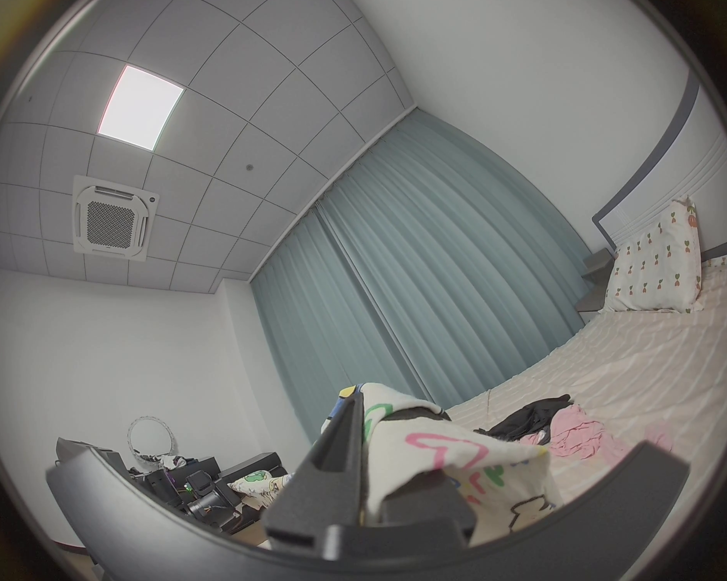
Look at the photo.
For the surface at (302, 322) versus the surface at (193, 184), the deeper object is the surface at (302, 322).
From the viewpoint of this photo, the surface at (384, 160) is 6.1 feet away.
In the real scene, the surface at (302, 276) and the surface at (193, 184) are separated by 4.9 feet, point to point.
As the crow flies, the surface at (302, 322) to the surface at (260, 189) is 5.0 feet.
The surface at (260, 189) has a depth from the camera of 6.0 feet.
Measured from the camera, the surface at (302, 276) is 7.5 feet away.
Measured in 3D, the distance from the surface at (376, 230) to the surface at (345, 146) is 3.4 feet.
